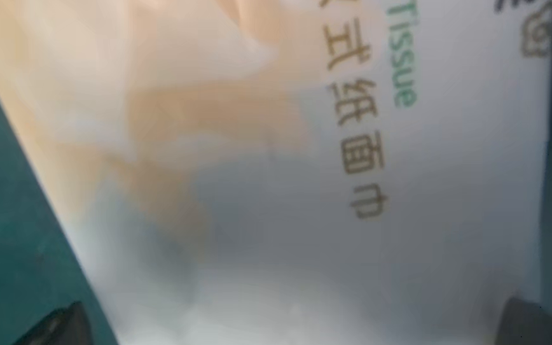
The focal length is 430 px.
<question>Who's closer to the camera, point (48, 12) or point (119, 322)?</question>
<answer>Point (48, 12), I think.</answer>
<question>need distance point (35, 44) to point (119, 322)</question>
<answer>It's about 5.5cm.</answer>
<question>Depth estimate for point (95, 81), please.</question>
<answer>It's 6.9cm away.</answer>
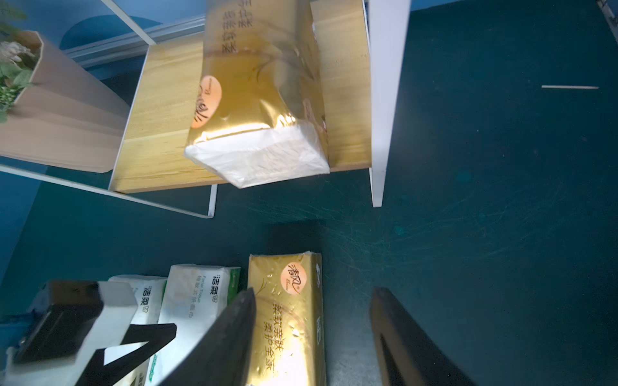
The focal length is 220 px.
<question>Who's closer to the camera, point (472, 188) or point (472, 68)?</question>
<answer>Point (472, 188), I think.</answer>
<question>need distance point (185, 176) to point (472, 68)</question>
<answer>It's about 45.7cm.</answer>
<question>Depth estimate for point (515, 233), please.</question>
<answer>It's 28.0cm away.</answer>
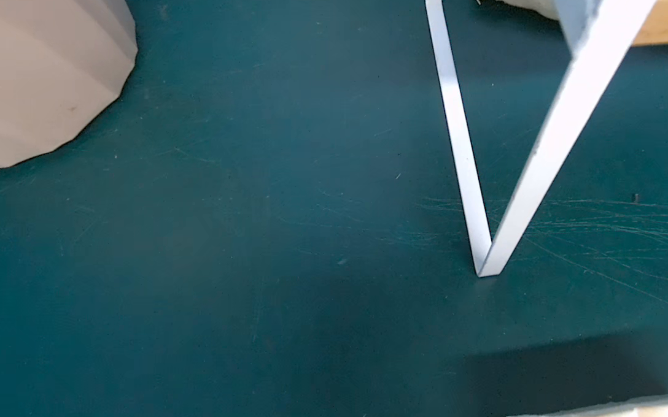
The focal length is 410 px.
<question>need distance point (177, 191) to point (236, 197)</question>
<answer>It's about 3.3cm.</answer>
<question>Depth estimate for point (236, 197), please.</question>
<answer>It's 24.8cm away.</answer>
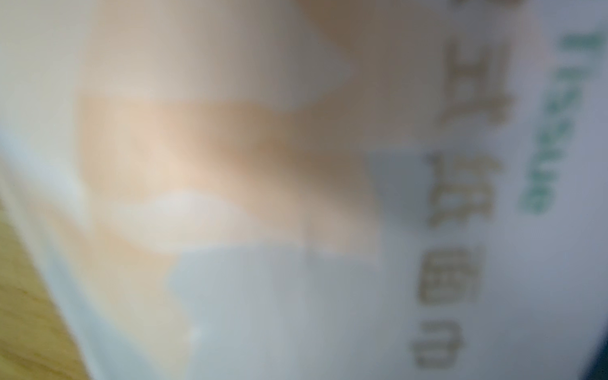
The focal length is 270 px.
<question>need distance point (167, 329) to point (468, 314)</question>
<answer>It's about 8.1cm.</answer>
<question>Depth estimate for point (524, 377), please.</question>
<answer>It's 10.1cm away.</answer>
